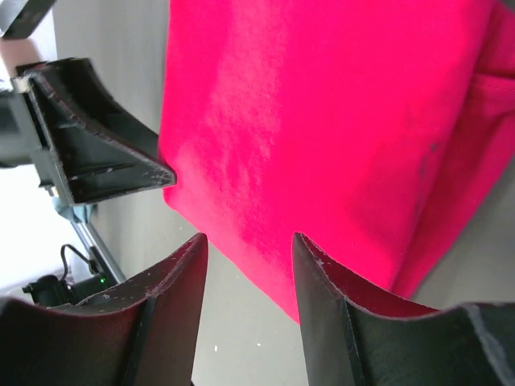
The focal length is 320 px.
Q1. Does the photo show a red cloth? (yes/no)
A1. Yes

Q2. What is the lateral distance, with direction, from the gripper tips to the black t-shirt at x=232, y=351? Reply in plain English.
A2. I can't answer that: there isn't a black t-shirt in the photo.

